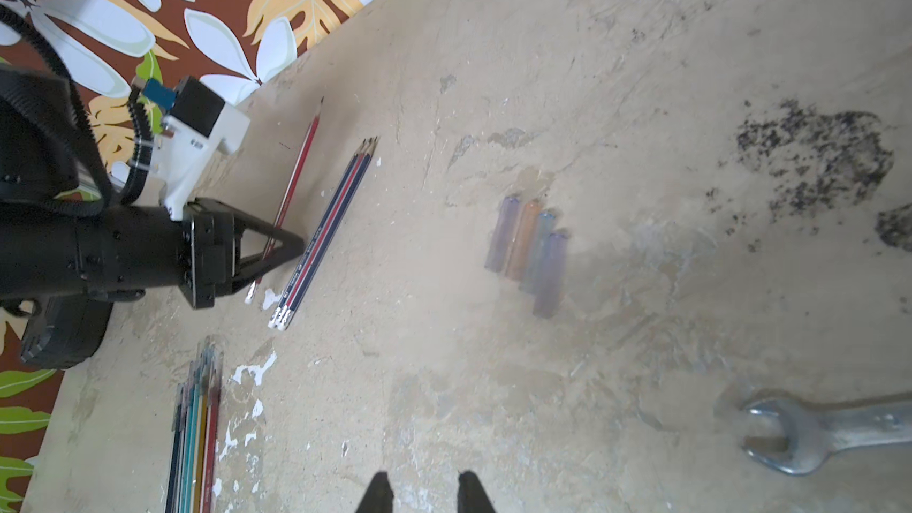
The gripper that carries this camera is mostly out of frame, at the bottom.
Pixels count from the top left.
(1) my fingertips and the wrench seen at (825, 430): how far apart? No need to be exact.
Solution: Approximately 158 millimetres.
